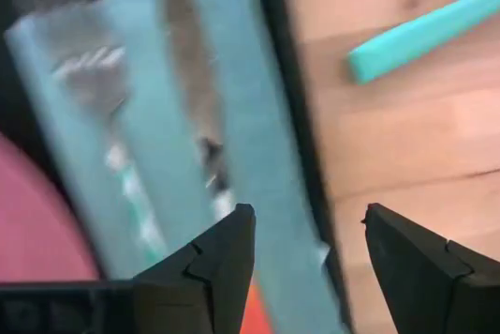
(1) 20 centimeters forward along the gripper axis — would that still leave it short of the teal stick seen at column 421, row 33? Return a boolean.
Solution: false
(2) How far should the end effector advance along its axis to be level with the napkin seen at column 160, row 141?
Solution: 6.4 centimeters
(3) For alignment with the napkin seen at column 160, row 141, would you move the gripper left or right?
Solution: left
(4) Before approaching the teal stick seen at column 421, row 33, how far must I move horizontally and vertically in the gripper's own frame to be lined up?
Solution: right by 6.2 centimeters and up by 6.7 centimeters
